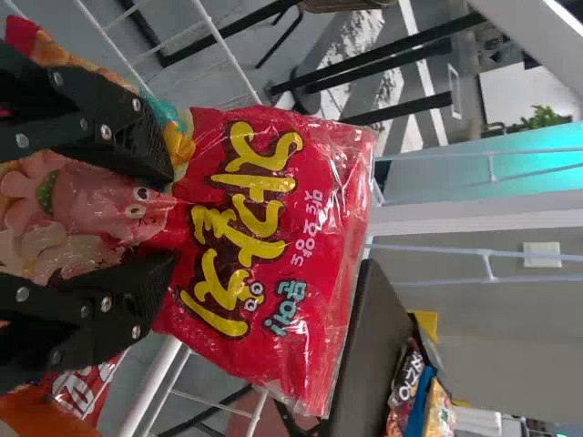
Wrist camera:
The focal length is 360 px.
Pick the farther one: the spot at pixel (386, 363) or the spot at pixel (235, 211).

The spot at pixel (386, 363).

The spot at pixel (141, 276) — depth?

13.6 cm.

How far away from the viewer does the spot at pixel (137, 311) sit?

13.2 cm.

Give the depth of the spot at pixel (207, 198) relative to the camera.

15.6 cm.

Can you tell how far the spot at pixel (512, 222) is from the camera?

20.7 cm.

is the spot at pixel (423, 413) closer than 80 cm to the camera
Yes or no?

No.

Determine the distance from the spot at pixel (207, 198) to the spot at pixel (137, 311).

5.4 cm.

